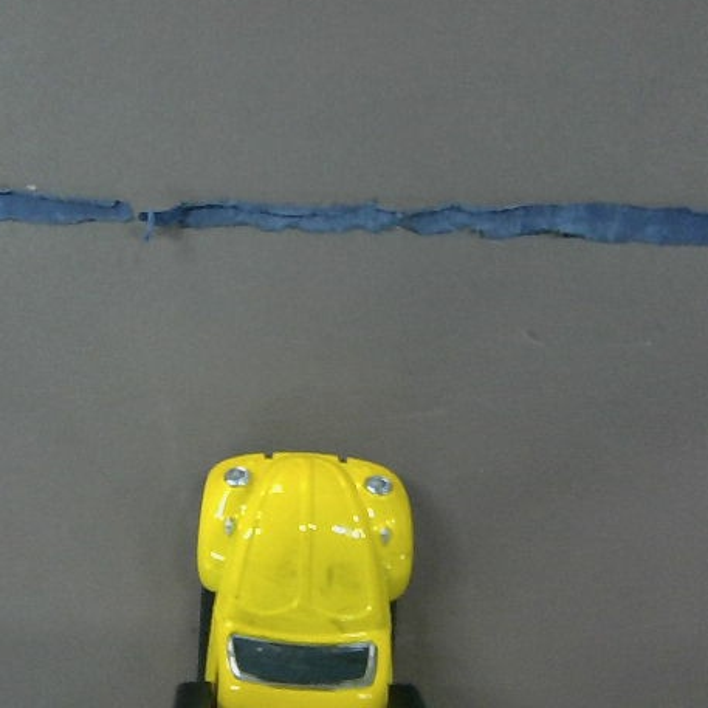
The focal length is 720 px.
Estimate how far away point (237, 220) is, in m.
0.18
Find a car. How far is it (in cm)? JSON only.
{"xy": [304, 561], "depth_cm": 14.3}
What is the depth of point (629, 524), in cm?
17.2
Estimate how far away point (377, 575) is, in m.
0.14
